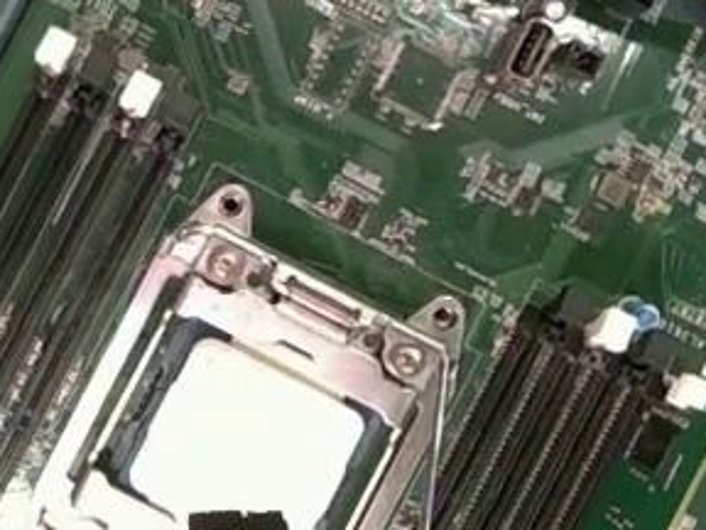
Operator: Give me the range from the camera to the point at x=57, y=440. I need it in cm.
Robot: Approximately 22.0cm.
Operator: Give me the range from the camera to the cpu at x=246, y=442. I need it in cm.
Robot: Approximately 22.1cm.
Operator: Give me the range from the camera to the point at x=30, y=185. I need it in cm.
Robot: Approximately 21.2cm.
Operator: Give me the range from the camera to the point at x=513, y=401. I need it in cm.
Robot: Approximately 23.5cm.
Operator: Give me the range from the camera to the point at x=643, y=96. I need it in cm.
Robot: Approximately 23.8cm.
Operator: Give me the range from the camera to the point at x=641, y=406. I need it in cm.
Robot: Approximately 23.6cm.
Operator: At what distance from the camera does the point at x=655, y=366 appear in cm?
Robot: 22.7cm, roughly.
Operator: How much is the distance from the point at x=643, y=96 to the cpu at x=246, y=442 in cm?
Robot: Best guess: 12.2cm.
